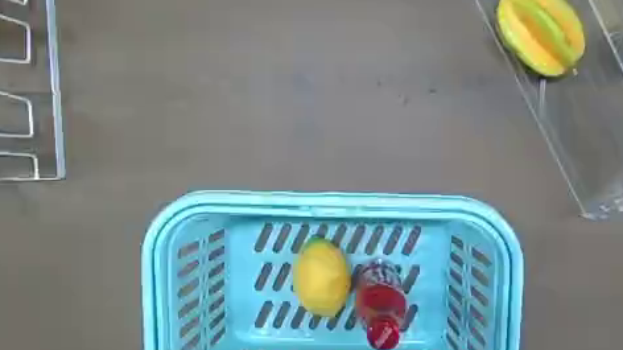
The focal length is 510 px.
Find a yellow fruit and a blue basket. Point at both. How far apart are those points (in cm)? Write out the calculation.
Yellow fruit: at (321, 278), depth ≈ 55.2 cm
Blue basket: at (170, 280), depth ≈ 45.1 cm
Difference across the image ≈ 13.0 cm
Depth difference = 55.2 - 45.1 = 10.1 cm
Straight-line distance = sqrt(difference across the image^2 + depth difference^2) = sqrt(13.0^2 + 10.1^2) = 16.5 cm
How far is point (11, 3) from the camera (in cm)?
58.7
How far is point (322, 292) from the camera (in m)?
0.55
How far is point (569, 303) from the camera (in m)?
0.61
